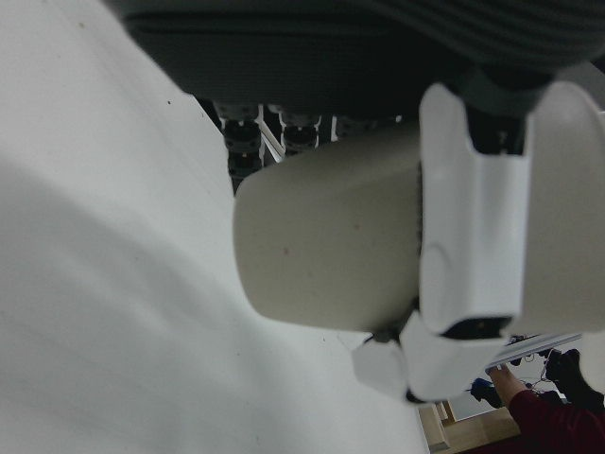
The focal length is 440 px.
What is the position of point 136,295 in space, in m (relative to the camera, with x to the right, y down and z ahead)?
(-0.108, 0.045, 0.282)

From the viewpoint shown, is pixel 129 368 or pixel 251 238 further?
pixel 129 368

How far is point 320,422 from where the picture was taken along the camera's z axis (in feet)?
1.611

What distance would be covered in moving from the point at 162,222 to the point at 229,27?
0.287m

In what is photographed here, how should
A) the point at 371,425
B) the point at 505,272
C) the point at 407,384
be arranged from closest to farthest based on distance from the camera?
the point at 505,272
the point at 407,384
the point at 371,425

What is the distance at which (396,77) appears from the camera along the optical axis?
0.086 m

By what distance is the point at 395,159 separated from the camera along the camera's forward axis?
0.103 metres

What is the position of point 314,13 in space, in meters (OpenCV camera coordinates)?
(0.002, -0.036, 0.075)

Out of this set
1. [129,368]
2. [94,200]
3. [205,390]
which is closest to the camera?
[129,368]

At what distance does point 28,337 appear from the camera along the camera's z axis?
7.85 inches

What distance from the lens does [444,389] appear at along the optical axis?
95 mm

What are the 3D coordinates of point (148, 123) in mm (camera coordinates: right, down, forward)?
(-139, -91, 391)

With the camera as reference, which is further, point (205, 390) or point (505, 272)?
point (205, 390)

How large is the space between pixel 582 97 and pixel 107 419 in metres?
0.241

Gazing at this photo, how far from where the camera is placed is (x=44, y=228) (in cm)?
23.3

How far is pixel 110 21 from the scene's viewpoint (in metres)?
0.398

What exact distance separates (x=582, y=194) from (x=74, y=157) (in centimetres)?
28.0

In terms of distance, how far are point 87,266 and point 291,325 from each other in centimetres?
31.2

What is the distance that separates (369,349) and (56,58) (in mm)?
303

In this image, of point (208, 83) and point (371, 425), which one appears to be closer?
point (208, 83)

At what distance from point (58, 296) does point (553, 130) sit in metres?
0.229

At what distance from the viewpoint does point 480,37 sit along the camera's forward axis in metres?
0.063

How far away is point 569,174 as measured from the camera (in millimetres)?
93
